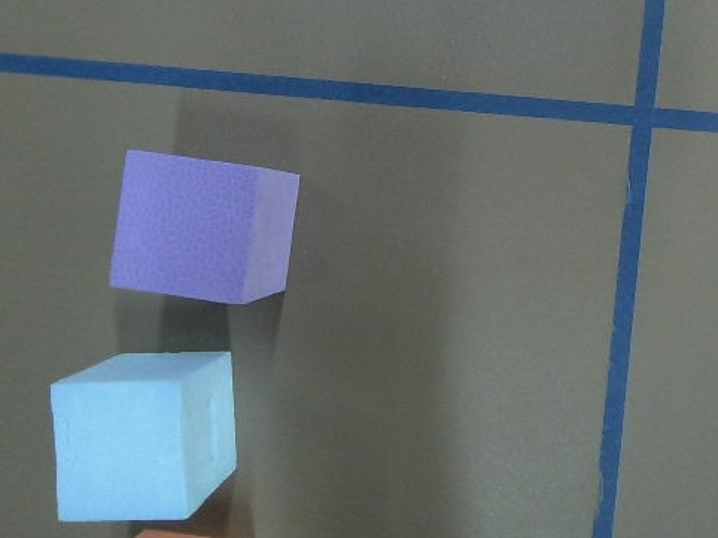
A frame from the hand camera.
In order to be centred horizontally, the blue block at x=146, y=446 would have to be shifted to the right.
The blue block at x=146, y=446 is the target; the vertical direction the purple block at x=206, y=225 needs to travel in the image is down.
